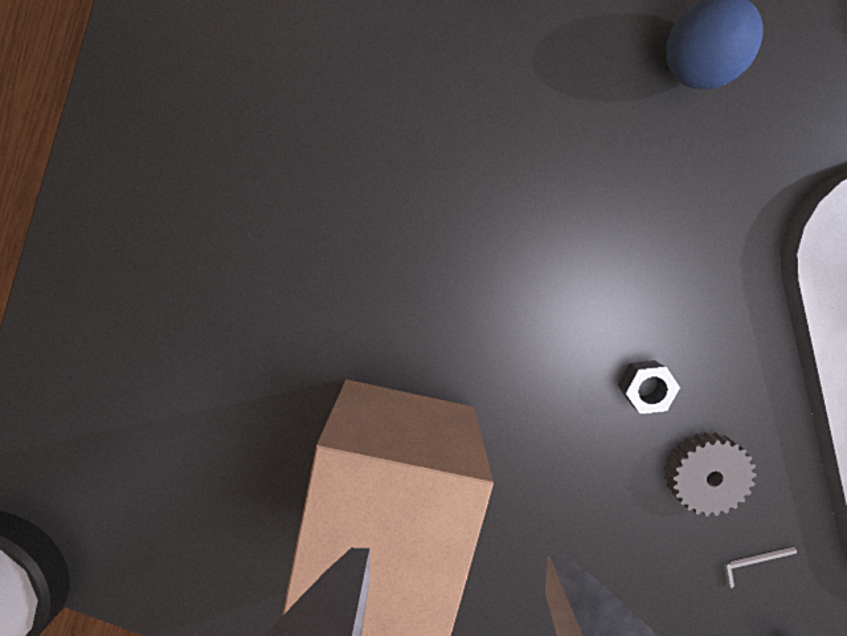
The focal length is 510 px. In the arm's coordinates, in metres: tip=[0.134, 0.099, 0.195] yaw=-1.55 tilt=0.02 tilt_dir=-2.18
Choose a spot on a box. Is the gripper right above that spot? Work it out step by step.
Box: pixel (396, 505)
Spot straight below the gripper: (434, 342)
Offset right in the image ≈ -0.017 m
Offset up in the image ≈ -0.049 m
Image right, in the arm's axes = (cos(yaw), sin(yaw)) = (cos(-1.55), sin(-1.55)) = (0.021, -1.000)
Image up, in the arm's axes = (-sin(yaw), cos(yaw)) = (1.000, 0.021)
Move = offset right × image right + offset up × image up = -0.017 × (0.021, -1.000) + (-0.049) × (1.000, 0.021) = (-0.049, 0.016) m
New position = tip + move = (0.134, 0.099) + (-0.049, 0.016) = (0.085, 0.115) m
Distance to move = √((-0.049)² + 0.016²) = 0.052 m
Lined up (within 0.02 m)? 0.052 ≥ 0.02, so no
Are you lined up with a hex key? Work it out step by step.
Hex key: pixel (753, 559)
Spot straight below the gripper: (434, 342)
Offset right in the image ≈ 0.204 m
Offset up in the image ≈ -0.130 m
Image right, in the arm's axes = (cos(yaw), sin(yaw)) = (cos(-1.55), sin(-1.55)) = (0.021, -1.000)
Image up, in the arm's axes = (-sin(yaw), cos(yaw)) = (1.000, 0.021)
Move = offset right × image right + offset up × image up = 0.204 × (0.021, -1.000) + (-0.130) × (1.000, 0.021) = (-0.126, -0.207) m
New position = tip + move = (0.134, 0.099) + (-0.126, -0.207) = (0.008, -0.108) m
Distance to move = √((-0.126)² + (-0.207)²) = 0.242 m
Lined up (within 0.02 m)? 0.242 ≥ 0.02, so no
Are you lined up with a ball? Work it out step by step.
Ball: pixel (713, 43)
Spot straight below the gripper: (434, 342)
Offset right in the image ≈ 0.116 m
Offset up in the image ≈ 0.152 m
Image right, in the arm's axes = (cos(yaw), sin(yaw)) = (cos(-1.55), sin(-1.55)) = (0.021, -1.000)
Image up, in the arm's axes = (-sin(yaw), cos(yaw)) = (1.000, 0.021)
Move = offset right × image right + offset up × image up = 0.116 × (0.021, -1.000) + 0.152 × (1.000, 0.021) = (0.154, -0.113) m
New position = tip + move = (0.134, 0.099) + (0.154, -0.113) = (0.288, -0.014) m
Distance to move = √(0.154² + (-0.113)²) = 0.191 m
Lined up (within 0.02 m)? 0.191 ≥ 0.02, so no
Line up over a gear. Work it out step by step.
Gear: pixel (710, 473)
Spot straight below the gripper: (434, 342)
Offset right in the image ≈ 0.169 m
Offset up in the image ≈ -0.075 m
Image right, in the arm's axes = (cos(yaw), sin(yaw)) = (cos(-1.55), sin(-1.55)) = (0.021, -1.000)
Image up, in the arm's axes = (-sin(yaw), cos(yaw)) = (1.000, 0.021)
Move = offset right × image right + offset up × image up = 0.169 × (0.021, -1.000) + (-0.075) × (1.000, 0.021) = (-0.071, -0.171) m
New position = tip + move = (0.134, 0.099) + (-0.071, -0.171) = (0.063, -0.072) m
Distance to move = √((-0.071)² + (-0.171)²) = 0.185 m
Lined up before moving (within 0.02 m)? 0.185 ≥ 0.02, so no
